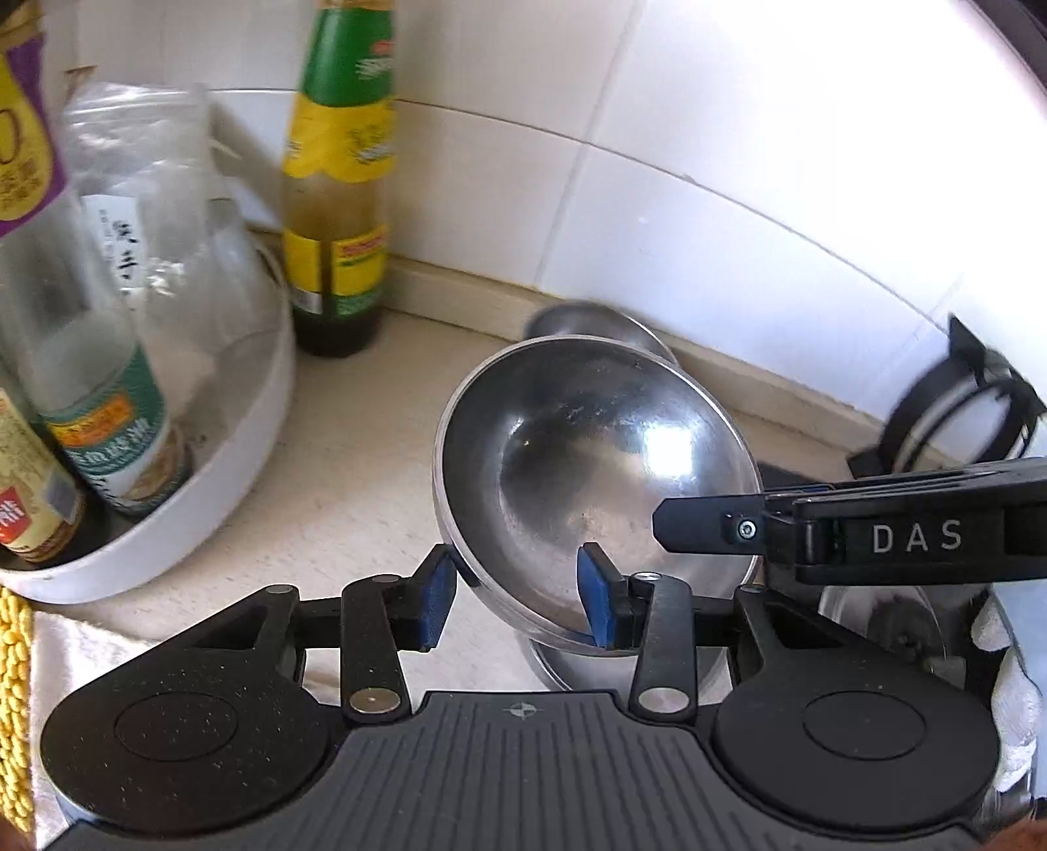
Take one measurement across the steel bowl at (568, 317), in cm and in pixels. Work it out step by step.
True span ~ 9.0 cm
Edge pixels: (534, 315), (659, 338)
Span in the image = sqrt((659 - 534)**2 + (338 - 315)**2) = 127 px
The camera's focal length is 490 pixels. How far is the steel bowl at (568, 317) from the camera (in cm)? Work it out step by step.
Distance from the camera = focal length * true span / span in the image = 490 * 9.0 / 127 = 34.7 cm
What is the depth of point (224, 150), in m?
0.26
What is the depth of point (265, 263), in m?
0.27
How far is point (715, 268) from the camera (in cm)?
33.8
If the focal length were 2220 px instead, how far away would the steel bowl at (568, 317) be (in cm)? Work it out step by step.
Distance from the camera = focal length * true span / span in the image = 2220 * 9.0 / 127 = 157.3 cm
